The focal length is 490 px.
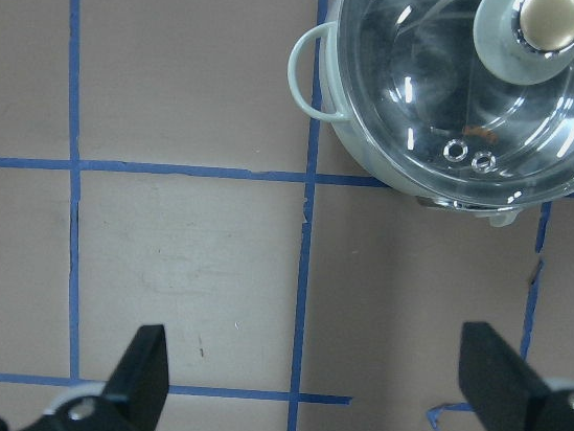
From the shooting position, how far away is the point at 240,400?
52.8 centimetres

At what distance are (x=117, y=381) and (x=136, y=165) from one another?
1.332ft

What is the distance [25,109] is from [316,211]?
12.12 inches

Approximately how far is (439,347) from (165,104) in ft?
1.243

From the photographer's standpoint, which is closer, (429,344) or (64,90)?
(64,90)

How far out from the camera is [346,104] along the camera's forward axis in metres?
0.354

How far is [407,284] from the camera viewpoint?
1.675ft

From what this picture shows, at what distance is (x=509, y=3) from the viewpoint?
0.984ft

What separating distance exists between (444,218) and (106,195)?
1.134ft

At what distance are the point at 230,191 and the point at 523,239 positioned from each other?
0.303m

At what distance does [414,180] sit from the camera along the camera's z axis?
0.356 m

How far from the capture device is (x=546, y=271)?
0.510 m

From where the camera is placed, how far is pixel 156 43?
474mm

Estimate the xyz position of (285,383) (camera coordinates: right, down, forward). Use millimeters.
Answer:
(-1, 181, 526)

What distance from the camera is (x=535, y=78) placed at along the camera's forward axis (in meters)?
0.313

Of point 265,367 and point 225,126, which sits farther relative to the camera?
point 265,367

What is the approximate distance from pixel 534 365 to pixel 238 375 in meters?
0.316

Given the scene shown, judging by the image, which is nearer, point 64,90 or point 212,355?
point 64,90

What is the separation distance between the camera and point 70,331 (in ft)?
1.692

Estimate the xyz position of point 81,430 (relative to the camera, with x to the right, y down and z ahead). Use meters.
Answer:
(-0.039, 0.041, 0.092)

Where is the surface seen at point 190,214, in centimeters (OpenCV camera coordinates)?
(-9.8, -0.1, 49.9)
